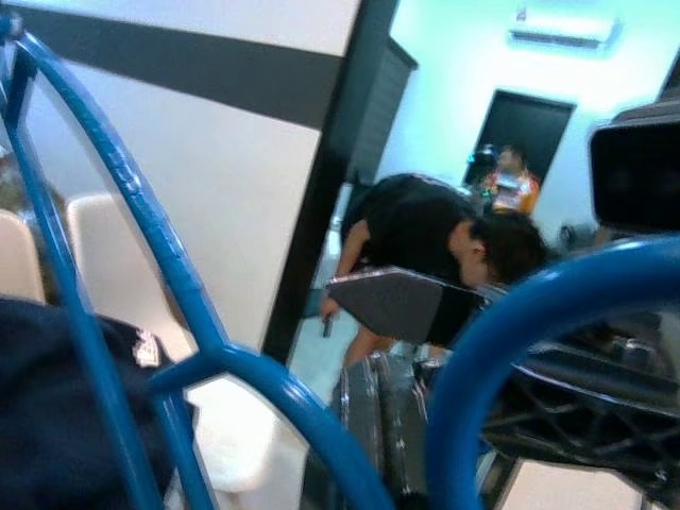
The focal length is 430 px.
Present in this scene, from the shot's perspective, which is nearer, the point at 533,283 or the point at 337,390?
the point at 533,283

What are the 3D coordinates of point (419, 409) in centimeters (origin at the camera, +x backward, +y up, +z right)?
(-7.5, -2.7, 1.3)

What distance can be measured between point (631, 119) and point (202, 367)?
15.2 cm

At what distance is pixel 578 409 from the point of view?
8.5 centimetres

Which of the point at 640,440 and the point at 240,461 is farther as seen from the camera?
the point at 240,461

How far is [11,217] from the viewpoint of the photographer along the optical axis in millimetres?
749

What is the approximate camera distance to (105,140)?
0.109 meters

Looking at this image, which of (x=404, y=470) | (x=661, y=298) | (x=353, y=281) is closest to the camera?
(x=661, y=298)

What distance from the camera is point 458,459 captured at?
62 mm

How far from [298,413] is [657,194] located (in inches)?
5.37

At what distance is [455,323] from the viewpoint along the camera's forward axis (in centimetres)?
13.3

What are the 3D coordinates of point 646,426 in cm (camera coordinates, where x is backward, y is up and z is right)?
(-8.2, -3.3, 5.8)

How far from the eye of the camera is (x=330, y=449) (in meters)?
0.065

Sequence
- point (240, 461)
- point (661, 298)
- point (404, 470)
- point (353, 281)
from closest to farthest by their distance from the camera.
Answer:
1. point (661, 298)
2. point (404, 470)
3. point (353, 281)
4. point (240, 461)

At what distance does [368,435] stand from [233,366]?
2.7 centimetres

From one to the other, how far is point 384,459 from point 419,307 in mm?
71

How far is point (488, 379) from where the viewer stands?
54 mm

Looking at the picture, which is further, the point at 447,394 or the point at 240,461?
the point at 240,461

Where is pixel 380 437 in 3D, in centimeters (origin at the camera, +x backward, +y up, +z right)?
(-7.4, -3.2, 0.6)

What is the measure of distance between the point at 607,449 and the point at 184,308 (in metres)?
0.088

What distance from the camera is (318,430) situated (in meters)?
0.066

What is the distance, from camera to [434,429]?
0.201 feet
